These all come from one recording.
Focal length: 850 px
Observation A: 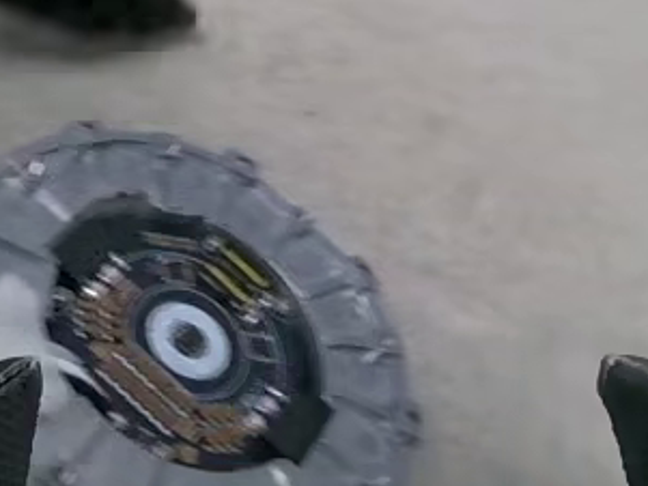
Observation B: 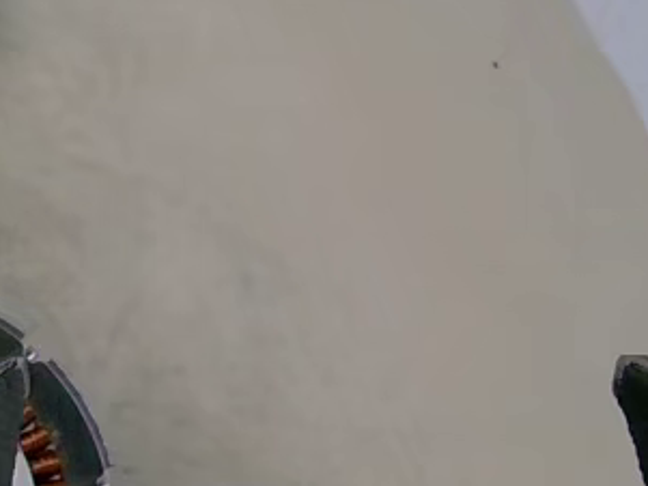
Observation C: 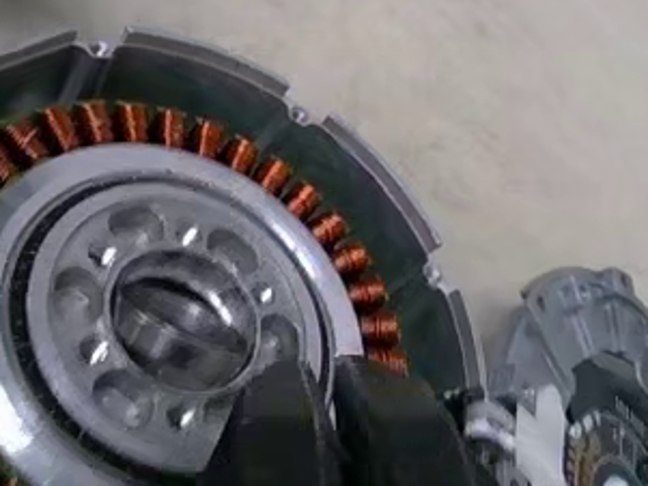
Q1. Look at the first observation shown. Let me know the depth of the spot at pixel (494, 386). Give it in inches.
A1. 6.8 in from the camera.

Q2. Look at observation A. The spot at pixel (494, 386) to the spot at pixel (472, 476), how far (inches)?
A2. Close to 0.9 in.

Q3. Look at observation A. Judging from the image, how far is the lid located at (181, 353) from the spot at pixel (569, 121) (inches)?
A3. Roughly 5.6 in in a straight line.

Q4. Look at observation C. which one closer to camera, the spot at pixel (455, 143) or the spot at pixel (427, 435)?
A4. the spot at pixel (427, 435)

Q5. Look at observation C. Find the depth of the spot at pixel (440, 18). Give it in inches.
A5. That's 9.2 in.

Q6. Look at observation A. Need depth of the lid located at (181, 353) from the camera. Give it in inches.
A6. I'd estimate 5.6 in.

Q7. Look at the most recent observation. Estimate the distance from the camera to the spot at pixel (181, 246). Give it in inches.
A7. Looks like 4.7 in.

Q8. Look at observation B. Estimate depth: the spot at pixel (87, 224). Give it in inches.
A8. 9.6 in or so.

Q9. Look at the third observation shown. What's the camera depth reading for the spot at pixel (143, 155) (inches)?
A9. About 4.9 in.

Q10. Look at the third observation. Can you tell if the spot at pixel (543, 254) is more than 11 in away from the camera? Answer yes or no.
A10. no

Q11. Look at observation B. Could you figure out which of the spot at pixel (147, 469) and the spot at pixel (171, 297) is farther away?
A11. The spot at pixel (171, 297) is the more distant one.

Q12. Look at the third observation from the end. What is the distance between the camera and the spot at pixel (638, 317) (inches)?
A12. Somewhere near 7.9 in.

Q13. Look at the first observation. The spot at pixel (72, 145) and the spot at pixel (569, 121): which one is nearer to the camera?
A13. The spot at pixel (72, 145).

